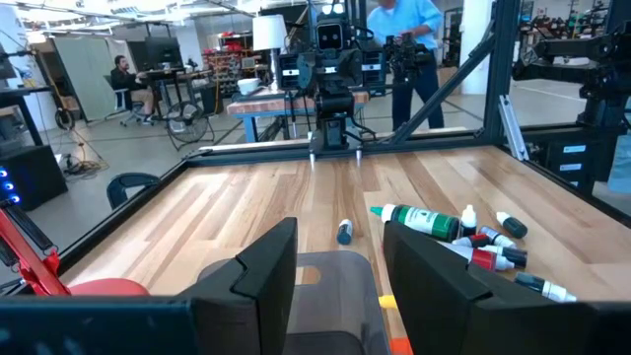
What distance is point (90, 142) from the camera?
450.5cm

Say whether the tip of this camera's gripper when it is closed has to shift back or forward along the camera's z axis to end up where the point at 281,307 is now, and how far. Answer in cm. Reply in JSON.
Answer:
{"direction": "back", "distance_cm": 3.2}

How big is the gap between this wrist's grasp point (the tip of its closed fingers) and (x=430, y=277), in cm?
3.9

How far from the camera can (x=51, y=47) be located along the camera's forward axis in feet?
13.98

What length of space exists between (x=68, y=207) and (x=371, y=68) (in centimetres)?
316.8

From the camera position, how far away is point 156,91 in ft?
15.37

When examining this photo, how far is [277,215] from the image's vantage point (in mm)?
504

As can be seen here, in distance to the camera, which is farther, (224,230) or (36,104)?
(36,104)

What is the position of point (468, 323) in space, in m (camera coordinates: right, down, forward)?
(0.029, 0.027, 0.060)

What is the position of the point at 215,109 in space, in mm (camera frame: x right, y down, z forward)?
(-1606, -1107, 5018)

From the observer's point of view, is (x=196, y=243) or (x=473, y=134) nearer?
(x=196, y=243)

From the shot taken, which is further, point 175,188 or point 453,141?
point 453,141

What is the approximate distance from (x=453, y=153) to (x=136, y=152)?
417.6 centimetres

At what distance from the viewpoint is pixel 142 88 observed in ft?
15.51

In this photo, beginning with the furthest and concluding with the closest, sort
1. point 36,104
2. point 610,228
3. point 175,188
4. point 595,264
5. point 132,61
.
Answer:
point 132,61 > point 36,104 > point 175,188 > point 610,228 > point 595,264

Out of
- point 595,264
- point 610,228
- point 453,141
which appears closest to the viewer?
point 595,264

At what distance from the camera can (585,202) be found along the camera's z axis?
433mm

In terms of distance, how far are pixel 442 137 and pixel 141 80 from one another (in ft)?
16.18

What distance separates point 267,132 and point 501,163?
1.80 metres

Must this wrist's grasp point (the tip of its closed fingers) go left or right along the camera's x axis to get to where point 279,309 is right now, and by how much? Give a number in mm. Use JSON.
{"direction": "left", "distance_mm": 19}

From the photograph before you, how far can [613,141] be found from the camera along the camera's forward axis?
753mm

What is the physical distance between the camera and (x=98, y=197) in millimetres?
2886

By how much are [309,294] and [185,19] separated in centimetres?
542.4

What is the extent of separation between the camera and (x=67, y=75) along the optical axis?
4.31 m

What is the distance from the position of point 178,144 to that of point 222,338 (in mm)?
4489

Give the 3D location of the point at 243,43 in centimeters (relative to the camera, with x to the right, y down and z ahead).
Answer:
(-110.4, -202.2, 471.5)

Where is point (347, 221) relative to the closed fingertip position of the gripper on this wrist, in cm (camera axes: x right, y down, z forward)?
(3.1, 3.7, 33.0)
